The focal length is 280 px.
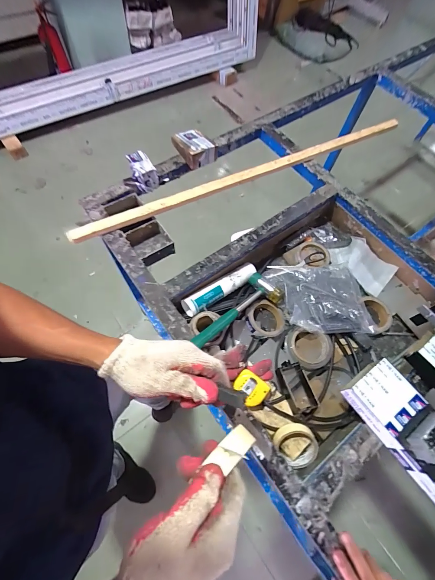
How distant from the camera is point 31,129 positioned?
1905 millimetres

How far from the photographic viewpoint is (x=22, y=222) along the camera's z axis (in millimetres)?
1710

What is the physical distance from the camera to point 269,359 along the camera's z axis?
26.05 inches

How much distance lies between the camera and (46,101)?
1927 mm

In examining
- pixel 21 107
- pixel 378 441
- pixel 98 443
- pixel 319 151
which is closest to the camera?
pixel 98 443

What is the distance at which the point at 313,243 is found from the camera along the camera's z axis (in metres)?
0.83

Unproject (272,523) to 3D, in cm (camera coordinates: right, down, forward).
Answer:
(22.0, 93.1, 112.0)

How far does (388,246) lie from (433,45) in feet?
4.08

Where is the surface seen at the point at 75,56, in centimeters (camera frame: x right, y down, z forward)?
(-105.8, -173.4, 208.6)

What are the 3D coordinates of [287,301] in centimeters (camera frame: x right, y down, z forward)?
(18.1, 2.9, 72.7)

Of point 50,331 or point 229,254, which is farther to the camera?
point 229,254

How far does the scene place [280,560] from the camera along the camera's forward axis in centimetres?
108.4

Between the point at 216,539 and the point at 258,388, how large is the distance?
36.4 cm

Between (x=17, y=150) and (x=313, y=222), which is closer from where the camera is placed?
(x=313, y=222)

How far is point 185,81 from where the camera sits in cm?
224.3

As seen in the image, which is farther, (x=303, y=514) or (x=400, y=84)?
(x=400, y=84)

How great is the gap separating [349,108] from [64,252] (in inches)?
64.11

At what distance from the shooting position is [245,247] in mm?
713

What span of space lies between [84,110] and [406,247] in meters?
2.24

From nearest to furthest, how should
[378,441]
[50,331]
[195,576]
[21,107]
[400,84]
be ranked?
[195,576]
[50,331]
[378,441]
[400,84]
[21,107]

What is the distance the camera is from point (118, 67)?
2031mm

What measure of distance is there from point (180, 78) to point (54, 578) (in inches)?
109.71

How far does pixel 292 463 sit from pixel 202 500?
41.9 cm
